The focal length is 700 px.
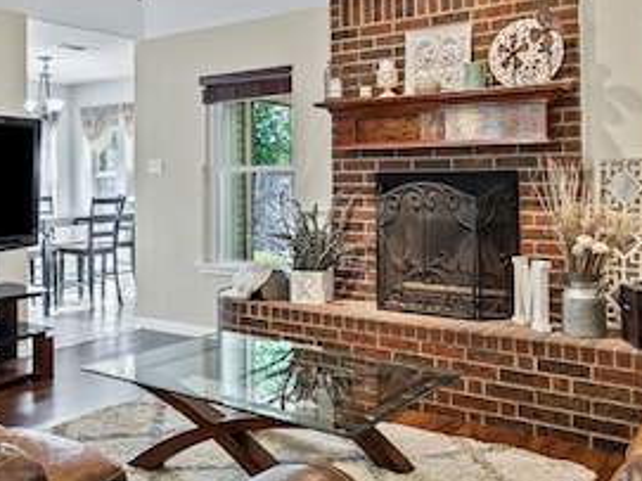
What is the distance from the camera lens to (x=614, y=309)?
3.77m

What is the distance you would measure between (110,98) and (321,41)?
474cm

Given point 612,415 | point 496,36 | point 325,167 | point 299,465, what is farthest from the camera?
point 325,167

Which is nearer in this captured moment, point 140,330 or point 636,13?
point 636,13

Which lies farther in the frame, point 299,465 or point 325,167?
point 325,167

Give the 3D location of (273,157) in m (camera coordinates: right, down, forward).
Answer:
(-0.37, -0.64, 5.25)

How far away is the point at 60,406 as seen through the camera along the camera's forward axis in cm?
383

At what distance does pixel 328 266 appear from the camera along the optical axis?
4537 mm

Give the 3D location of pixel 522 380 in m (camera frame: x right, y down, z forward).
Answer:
(0.99, 0.67, 3.60)

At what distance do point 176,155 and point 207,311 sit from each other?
127 cm

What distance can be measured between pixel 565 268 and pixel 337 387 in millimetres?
1703

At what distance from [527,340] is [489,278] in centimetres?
56

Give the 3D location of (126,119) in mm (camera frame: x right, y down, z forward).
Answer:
(-2414, -1512, 8466)

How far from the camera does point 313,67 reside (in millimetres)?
4788

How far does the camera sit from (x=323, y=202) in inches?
190

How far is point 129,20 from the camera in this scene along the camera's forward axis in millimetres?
5276

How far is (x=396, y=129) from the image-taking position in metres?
4.28

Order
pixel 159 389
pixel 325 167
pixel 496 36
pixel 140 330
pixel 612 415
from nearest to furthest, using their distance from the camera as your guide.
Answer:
1. pixel 159 389
2. pixel 612 415
3. pixel 496 36
4. pixel 325 167
5. pixel 140 330

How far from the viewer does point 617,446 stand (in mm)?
3354

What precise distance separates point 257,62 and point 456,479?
10.7 feet

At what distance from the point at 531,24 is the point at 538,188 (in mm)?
909

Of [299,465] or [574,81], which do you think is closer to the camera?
[299,465]

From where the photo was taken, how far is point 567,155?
3843 millimetres
